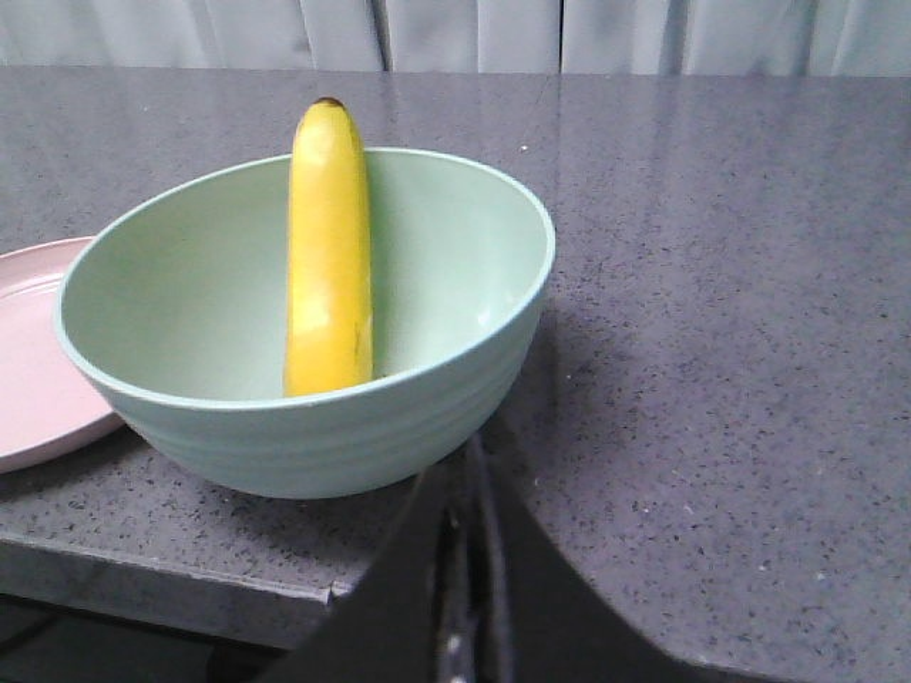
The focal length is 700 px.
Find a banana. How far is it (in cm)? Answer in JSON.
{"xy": [330, 312], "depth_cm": 31.5}
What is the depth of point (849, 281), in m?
0.41
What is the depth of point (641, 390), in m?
0.35
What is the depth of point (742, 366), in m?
0.36
